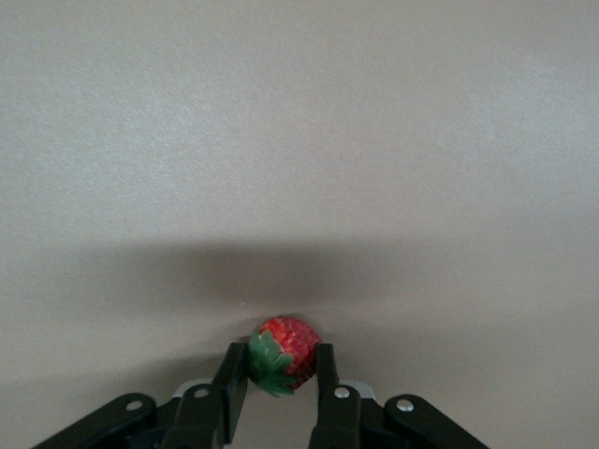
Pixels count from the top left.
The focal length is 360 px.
### How wide does the strawberry measure?
3 cm.

### Tell me how far into the scene the strawberry sits, measured from the camera.
15 cm.

